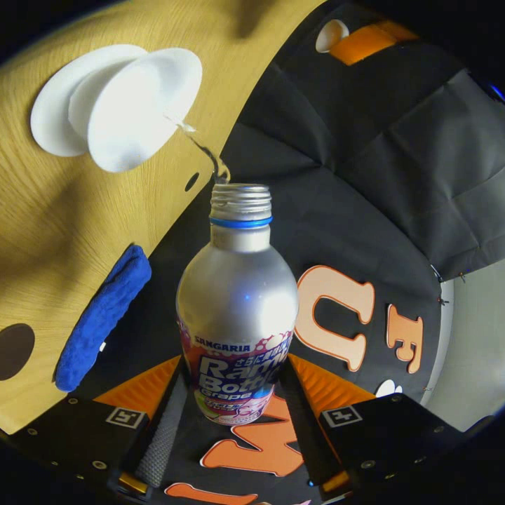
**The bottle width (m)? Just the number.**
0.055

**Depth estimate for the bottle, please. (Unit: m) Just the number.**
0.091

